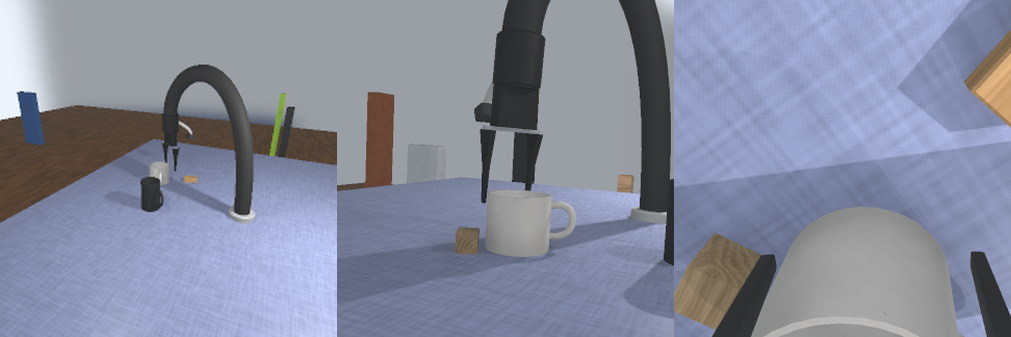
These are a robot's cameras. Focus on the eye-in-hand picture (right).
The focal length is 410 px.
In the wrist camera image, the vertical offset of the block at x=713, y=281 from the gripper's pointing line is 3.3cm down.
From the hand's current position, the block at x=713, y=281 is to the left.
The block at x=713, y=281 appears at a camera distance of 18.8cm.
